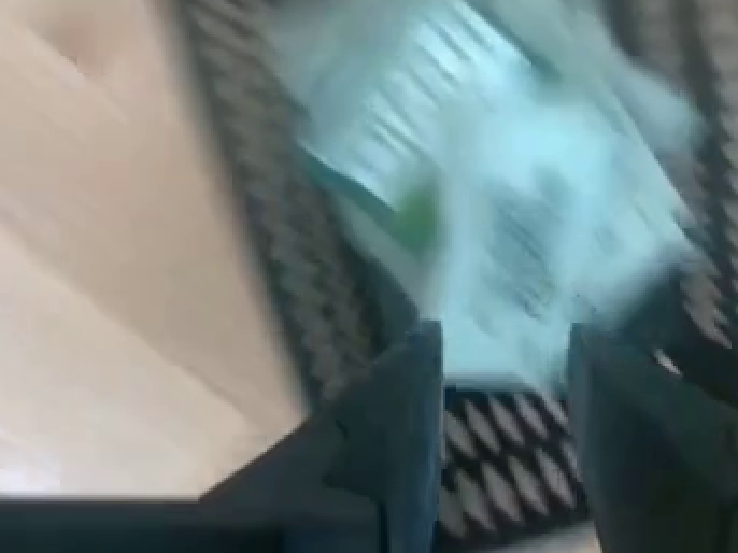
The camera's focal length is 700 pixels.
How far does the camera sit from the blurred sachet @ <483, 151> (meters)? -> About 0.144 meters.
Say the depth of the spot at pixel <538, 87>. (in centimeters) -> Around 14.2 centimeters.
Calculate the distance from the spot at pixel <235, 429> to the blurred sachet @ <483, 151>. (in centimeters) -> I'd say 11.6 centimeters.
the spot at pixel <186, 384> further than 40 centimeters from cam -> no
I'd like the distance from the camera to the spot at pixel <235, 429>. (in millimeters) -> 211 millimeters.
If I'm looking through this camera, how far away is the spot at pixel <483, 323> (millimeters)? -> Somewhere near 157 millimeters.
